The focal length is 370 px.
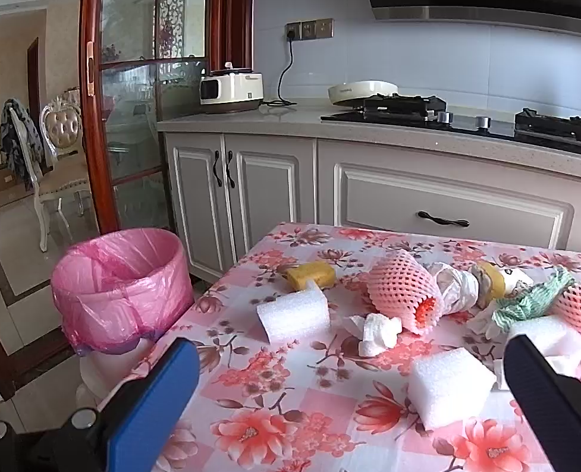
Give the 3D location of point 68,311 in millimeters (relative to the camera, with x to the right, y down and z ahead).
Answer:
(-328, 105, 455)

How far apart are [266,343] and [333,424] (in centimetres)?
15.4

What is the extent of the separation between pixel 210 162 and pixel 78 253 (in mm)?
761

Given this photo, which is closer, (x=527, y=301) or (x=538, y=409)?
(x=538, y=409)

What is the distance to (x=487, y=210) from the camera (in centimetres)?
74.3

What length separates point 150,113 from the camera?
152.4 centimetres

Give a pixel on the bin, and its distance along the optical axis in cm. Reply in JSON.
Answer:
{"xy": [121, 289], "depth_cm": 45.2}

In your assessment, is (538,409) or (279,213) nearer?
(538,409)

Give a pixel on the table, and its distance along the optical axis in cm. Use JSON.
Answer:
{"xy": [294, 471], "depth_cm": 28.4}

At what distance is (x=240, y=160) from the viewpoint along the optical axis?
3.874 feet

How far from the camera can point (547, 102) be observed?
38.48 inches

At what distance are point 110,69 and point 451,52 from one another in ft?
4.444

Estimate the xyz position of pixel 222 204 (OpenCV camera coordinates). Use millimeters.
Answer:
(-250, -112, 1319)

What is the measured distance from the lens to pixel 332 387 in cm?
37.8

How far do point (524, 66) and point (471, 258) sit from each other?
0.874 m

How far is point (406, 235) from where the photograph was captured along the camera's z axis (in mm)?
730

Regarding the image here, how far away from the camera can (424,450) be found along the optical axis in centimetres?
28.6

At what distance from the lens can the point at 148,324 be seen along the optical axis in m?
0.488

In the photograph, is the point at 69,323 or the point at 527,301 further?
the point at 69,323
